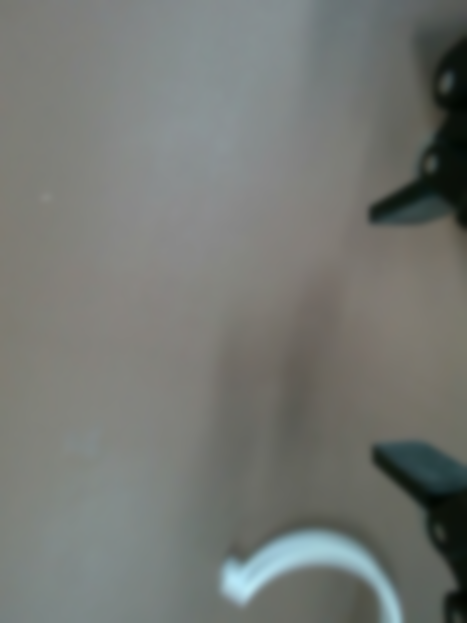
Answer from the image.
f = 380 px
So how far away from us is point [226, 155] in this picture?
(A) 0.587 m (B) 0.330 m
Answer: B
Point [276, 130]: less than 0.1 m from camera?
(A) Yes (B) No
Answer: B
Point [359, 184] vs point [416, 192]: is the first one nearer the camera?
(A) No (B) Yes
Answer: A
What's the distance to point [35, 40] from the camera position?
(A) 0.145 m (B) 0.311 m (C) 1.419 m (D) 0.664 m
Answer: B
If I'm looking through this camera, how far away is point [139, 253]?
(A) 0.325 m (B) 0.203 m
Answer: A
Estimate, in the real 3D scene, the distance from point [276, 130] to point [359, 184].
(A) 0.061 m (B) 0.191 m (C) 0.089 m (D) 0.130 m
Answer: C
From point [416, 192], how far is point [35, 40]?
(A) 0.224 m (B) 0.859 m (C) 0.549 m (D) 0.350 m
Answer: D
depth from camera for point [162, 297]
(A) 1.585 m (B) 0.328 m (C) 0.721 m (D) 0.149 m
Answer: B
